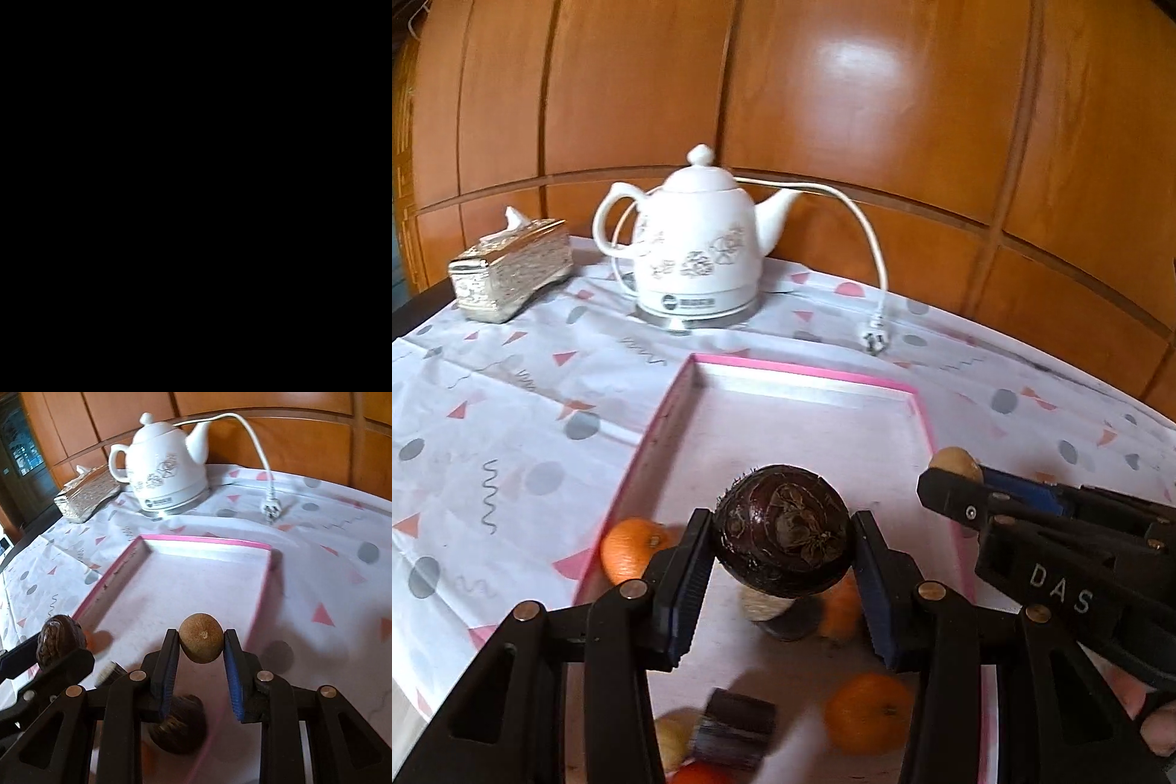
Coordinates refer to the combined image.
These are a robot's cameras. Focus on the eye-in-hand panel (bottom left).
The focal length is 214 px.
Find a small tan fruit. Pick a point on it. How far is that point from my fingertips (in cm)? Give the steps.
Where the fingertips would meet: at (201, 636), depth ≈ 12.9 cm
Small tan fruit: at (201, 643), depth ≈ 10.6 cm
Forward = object depth − fingertip depth = 10.6 − 12.9 = -2.3 cm
Right of the fingertips ≈ 0.0 cm
Down from the fingertips ≈ -0.3 cm
Total distance = √(forward² + right² + down²) = √((-2.3)² + 0.0² + (-0.3)²) = 2.3 cm
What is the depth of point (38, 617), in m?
0.273
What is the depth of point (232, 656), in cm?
9.3
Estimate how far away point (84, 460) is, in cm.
71.9
